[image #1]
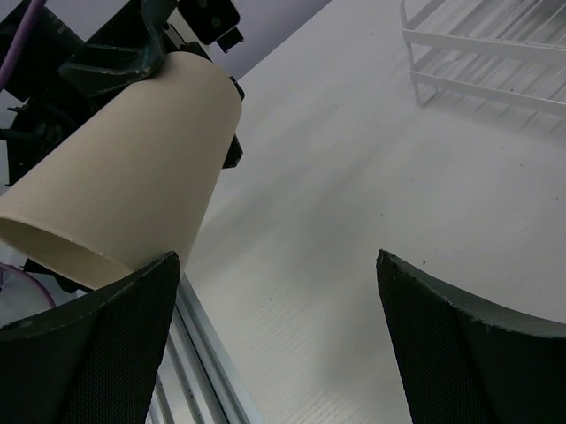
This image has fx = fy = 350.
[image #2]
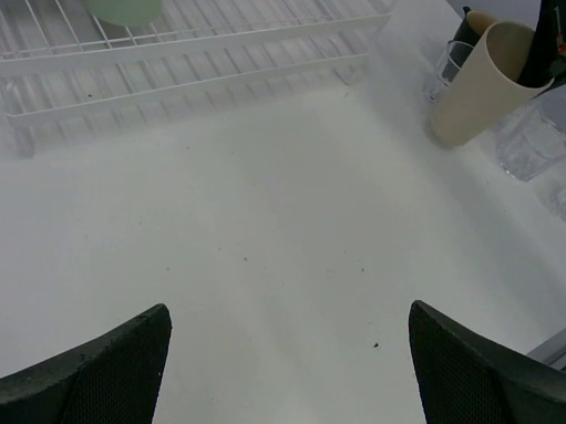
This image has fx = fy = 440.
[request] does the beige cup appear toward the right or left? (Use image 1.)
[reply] Left.
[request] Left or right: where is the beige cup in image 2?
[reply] Right.
